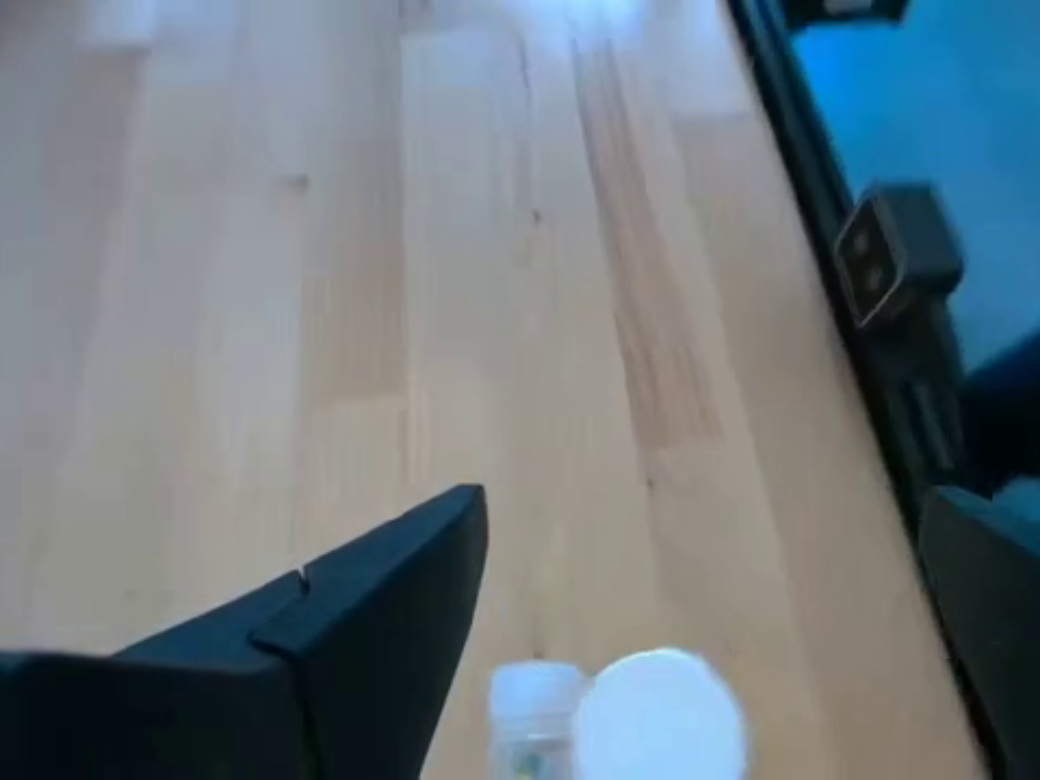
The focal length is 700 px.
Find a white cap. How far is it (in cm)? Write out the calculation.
Location: (657, 722)
Opposite edges: (577, 713), (742, 713)
Size in pixels = 742 - 577 = 165 px
Actual size: about 4.4 cm
Depth = focal length * actual size / size in pixels = 700 * 4.4 / 165 = 18.7 cm
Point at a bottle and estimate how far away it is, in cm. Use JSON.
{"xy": [536, 685], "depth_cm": 22.4}
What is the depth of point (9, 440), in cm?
28.8
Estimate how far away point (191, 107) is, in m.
0.375
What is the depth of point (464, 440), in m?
0.292
